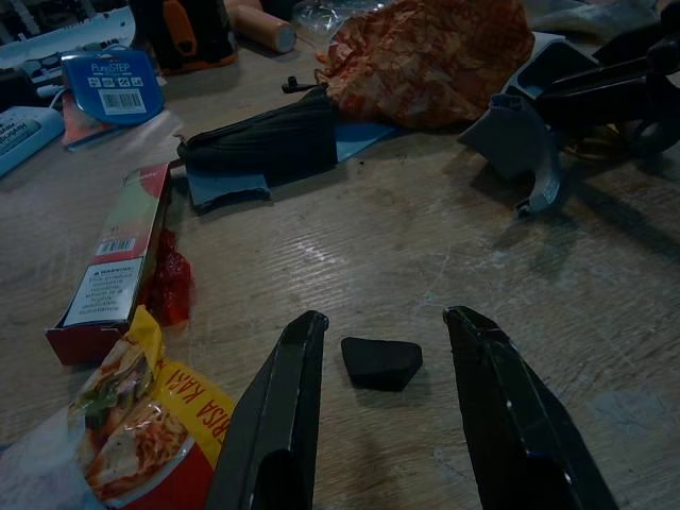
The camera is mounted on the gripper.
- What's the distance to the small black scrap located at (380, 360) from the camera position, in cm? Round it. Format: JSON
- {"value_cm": 17}
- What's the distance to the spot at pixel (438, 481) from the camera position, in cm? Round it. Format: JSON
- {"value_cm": 15}
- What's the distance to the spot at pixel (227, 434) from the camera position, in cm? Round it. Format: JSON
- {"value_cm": 7}
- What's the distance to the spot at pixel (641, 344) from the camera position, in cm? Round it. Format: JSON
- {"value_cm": 17}
